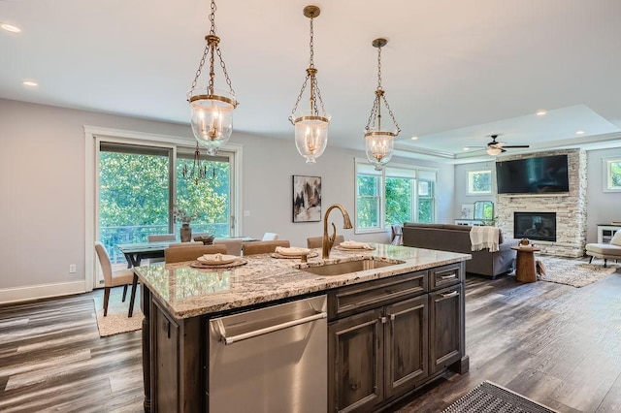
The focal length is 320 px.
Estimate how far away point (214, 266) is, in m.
2.113
